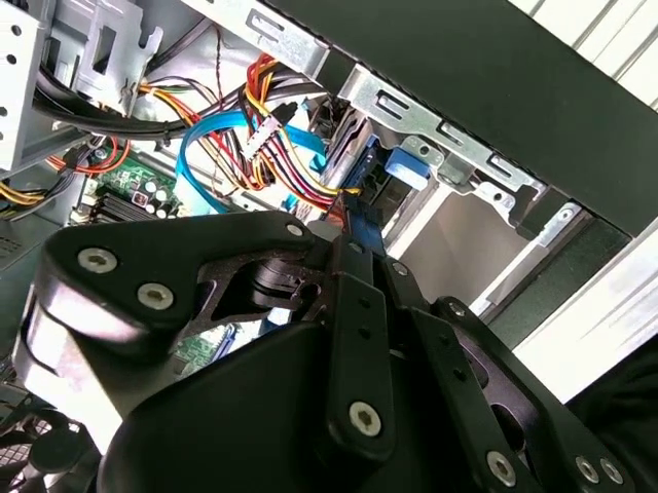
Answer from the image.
> Of the two, pixel (436, 334) and pixel (118, 34), which one is farther back?
pixel (118, 34)
> Is pixel (520, 404) more in the foreground than pixel (475, 68)? (yes/no)
yes
> Depth of pixel (449, 173) from the viewer in inches?
6.5 in
> Tell me how far into the scene pixel (554, 97) sits, measured from the camera. Measure in inches.
5.2 in
> Measure pixel (475, 68) to pixel (554, 97), straight line. Measure in inches.
1.1 in
> Depth to pixel (592, 178), please. Measure in inches.
5.7 in
> Kindly provide the distance between pixel (520, 404) and pixel (118, 34). Measure in inches.
10.5 in
> What distance is there between pixel (592, 178) and pixel (449, 173) in inches?
2.0 in
